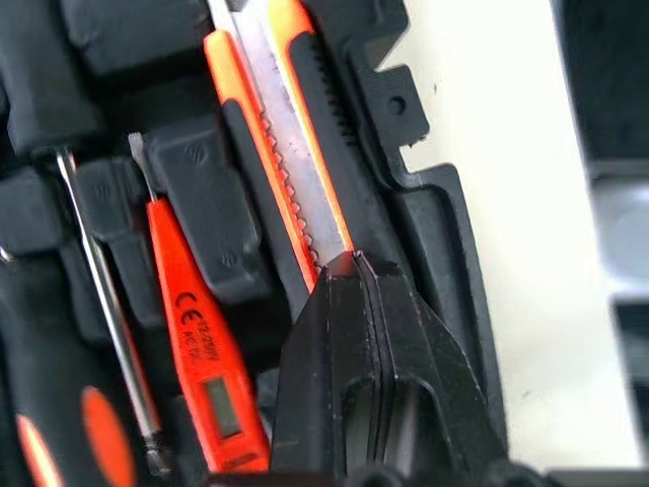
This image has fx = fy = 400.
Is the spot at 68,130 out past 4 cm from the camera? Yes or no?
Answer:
Yes.
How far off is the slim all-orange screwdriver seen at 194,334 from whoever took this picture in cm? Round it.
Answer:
11
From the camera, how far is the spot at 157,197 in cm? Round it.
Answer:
11
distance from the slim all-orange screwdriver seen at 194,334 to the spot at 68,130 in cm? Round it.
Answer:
6
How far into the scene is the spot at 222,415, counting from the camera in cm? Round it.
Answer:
11
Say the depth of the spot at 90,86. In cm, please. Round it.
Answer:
11
